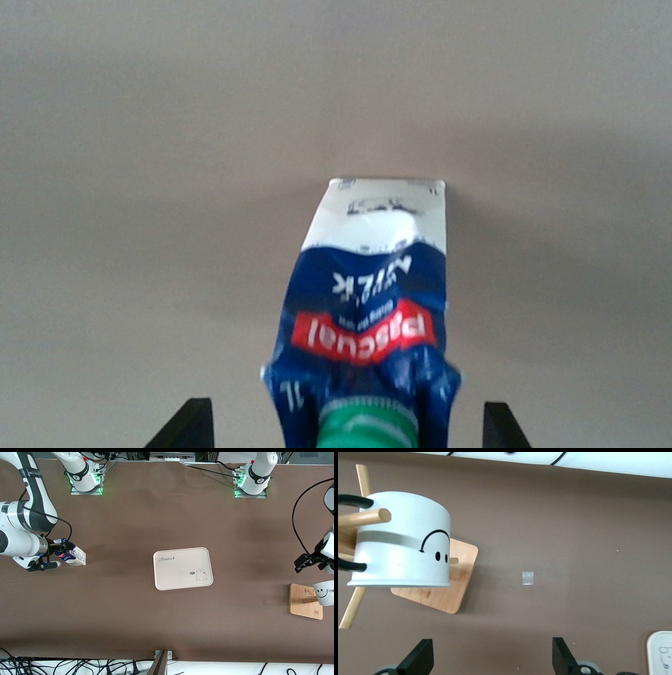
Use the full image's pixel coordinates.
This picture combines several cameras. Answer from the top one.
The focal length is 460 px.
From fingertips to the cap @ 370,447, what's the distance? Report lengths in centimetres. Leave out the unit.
3.8

